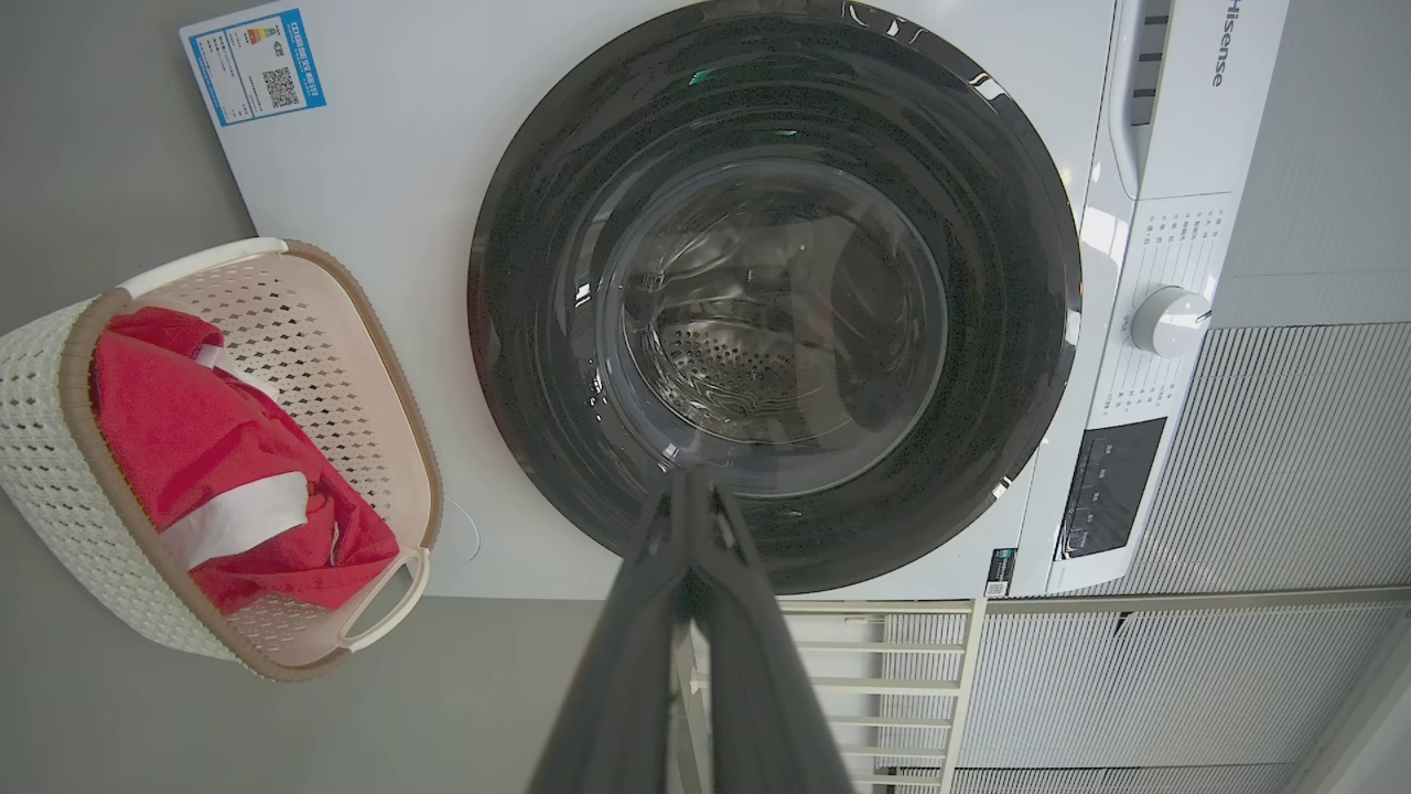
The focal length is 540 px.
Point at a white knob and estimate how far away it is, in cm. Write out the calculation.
Location: (1169, 323)
Opposite edges: (1156, 355), (1182, 289)
Size in the image = sqrt((1182 - 1156)**2 + (355 - 289)**2) = 71 px
Physical size ~ 5.0 cm
Depth = focal length * physical size / size in the image = 540 * 5.0 / 71 = 38.0 cm
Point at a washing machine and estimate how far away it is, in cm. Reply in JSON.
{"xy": [796, 244], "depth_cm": 41.6}
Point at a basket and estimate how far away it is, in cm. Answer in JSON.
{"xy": [267, 288], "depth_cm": 38.7}
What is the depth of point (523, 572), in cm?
56.5
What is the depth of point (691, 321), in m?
0.45
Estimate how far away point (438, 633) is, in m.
0.67
